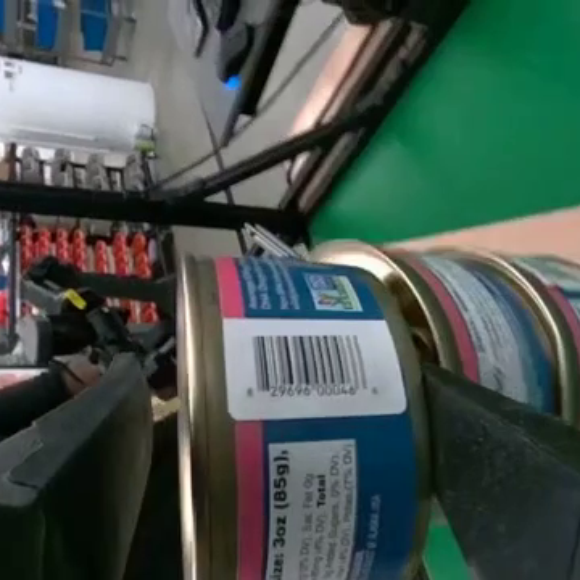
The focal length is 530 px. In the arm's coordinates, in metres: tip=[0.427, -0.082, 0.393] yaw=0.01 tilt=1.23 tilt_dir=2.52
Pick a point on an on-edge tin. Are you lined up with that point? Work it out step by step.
On-edge tin: at (305, 450)
Spot straight below the gripper: right of the picture
Offset right in the picture: about 0.019 m (measured in the arm's xy plane; from this camera angle, the point appears left of the landing spot)
Offset up in the picture: about -0.013 m
Picture right, in the arm's axes = (cos(yaw), sin(yaw)) = (cos(0.01), sin(0.01)) = (1.000, 0.010)
Picture up, in the arm's axes = (-sin(yaw), cos(yaw)) = (-0.010, 1.000)
Move = offset right * picture right + offset up * picture up = 0.019 * (1.000, 0.010) + (-0.013) * (-0.010, 1.000) = (0.019, -0.013) m
New position = tip + move = (0.427, -0.082) + (0.019, -0.013) = (0.446, -0.095) m
Length of the move = sqrt(0.019^2 + (-0.013)^2) = 0.023 m
Lined up (within 0.02 m)? 0.023 >= 0.02, so no
